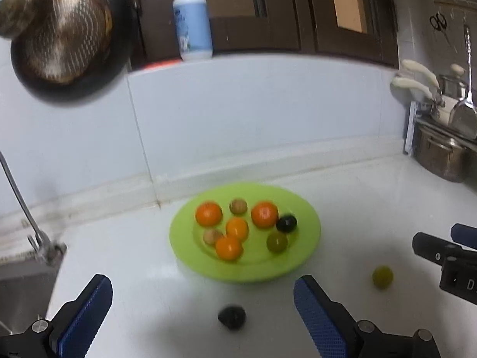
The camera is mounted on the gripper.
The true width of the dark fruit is 2.7 cm.
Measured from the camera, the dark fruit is 21.5 cm away.
